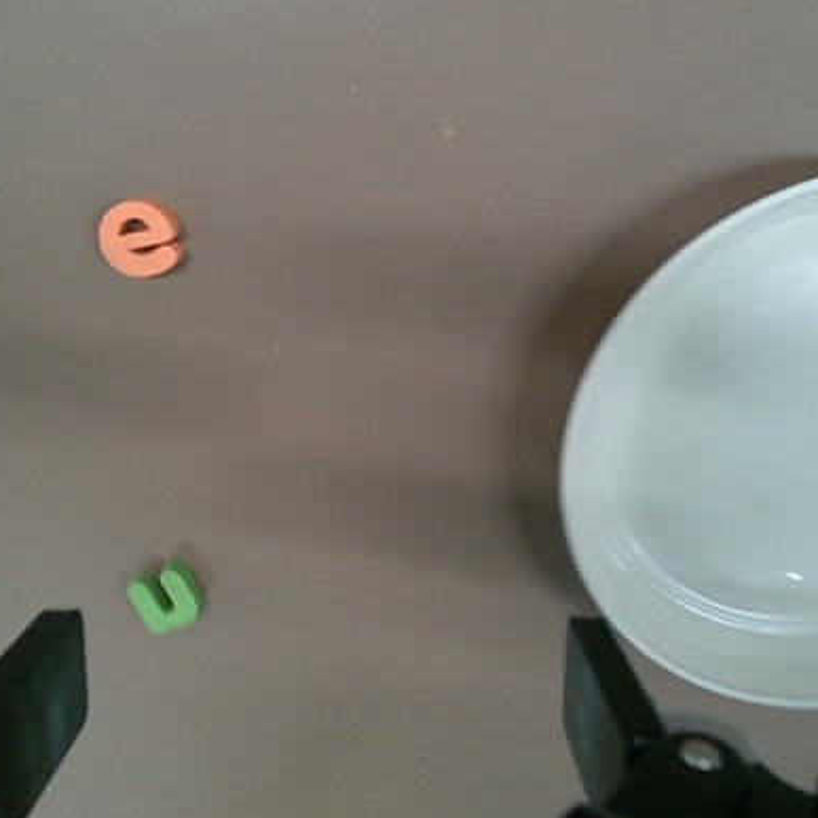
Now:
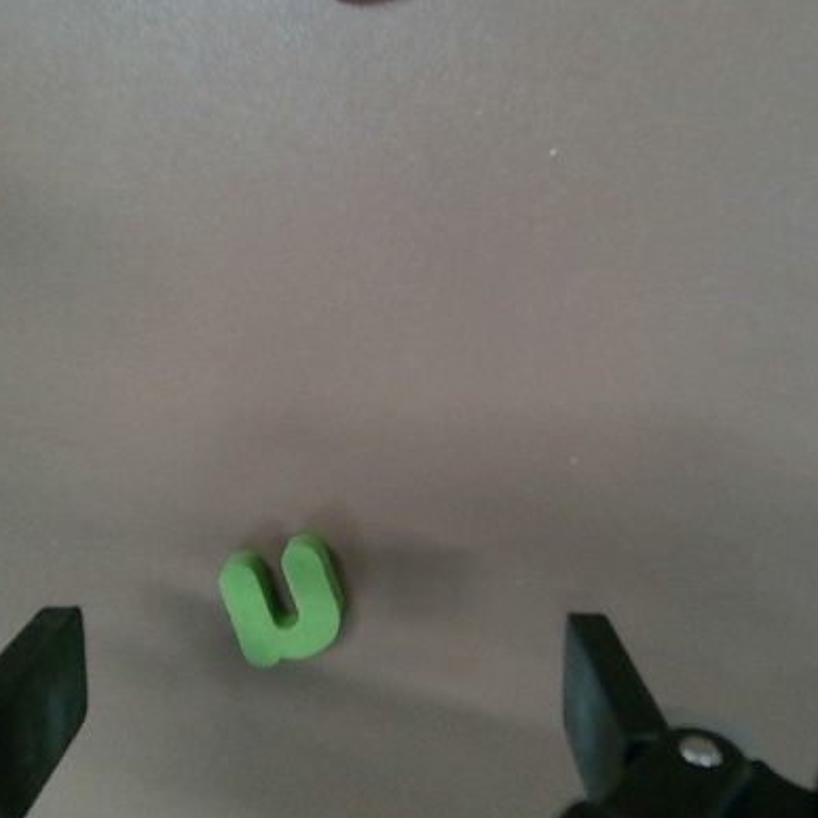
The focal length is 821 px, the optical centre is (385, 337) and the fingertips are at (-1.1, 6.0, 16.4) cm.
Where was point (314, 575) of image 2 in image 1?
[182, 582]
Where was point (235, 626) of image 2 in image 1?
[140, 614]
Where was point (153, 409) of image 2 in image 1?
[71, 503]
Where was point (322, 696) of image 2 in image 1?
[196, 647]
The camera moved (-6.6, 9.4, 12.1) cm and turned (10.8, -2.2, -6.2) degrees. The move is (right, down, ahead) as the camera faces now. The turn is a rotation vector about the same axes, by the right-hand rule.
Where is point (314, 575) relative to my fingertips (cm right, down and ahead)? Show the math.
Match in image 1: (182, 582)
Lens distortion: small
With the camera's turn undone = (182, 582) rotated by (-10.8, 2.2, 6.2) degrees = (166, 735)
Disparity in y = 735 - 575 = 160 px
Pixels from centre = 735 - 337 = 398 px
Depth = (focal length × move down - pixels from centre × move ahead) / disparity = (821 × 9.4 - 398 × 12.1) / 160 = (7717.4 - 4815.8) / 160 = 2901.6 / 160 = 18.1 cm
Right of the camera = (x - centre x) × depth / focal length = (314 - 385) × 18.1 / 821 = -1.6 cm
Down from the camera = (y - centre y) × depth / focal length = (575 - 337) × 18.1 / 821 = 5.2 cm
Offset = (right, down, depth) - fingertips = (-1.6, 5.2, 18.1) - (-1.1, 6.0, 16.4) = (-0.5, -0.8, 1.7) cm
Between the fingers? no
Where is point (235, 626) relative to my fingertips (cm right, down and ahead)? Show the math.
Match in image 1: (140, 614)
Lens distortion: small
With the camera's turn undone = (140, 614) rotated by (-10.8, 2.2, 6.2) degrees = (116, 766)
Disparity in y = 766 - 626 = 140 px
Pixels from centre = 766 - 337 = 429 px
Depth = (focal length × move down - pixels from centre × move ahead) / disparity = (821 × 9.4 - 429 × 12.1) / 140 = (7717.4 - 5190.9) / 140 = 2526.5 / 140 = 18.0 cm
Right of the camera = (x - centre x) × depth / focal length = (235 - 385) × 18.0 / 821 = -3.3 cm
Down from the camera = (y - centre y) × depth / focal length = (626 - 337) × 18.0 / 821 = 6.3 cm
Offset = (right, down, depth) - fingertips = (-3.3, 6.3, 18.0) - (-1.1, 6.0, 16.4) = (-2.2, 0.3, 1.6) cm
Between the fingers? no
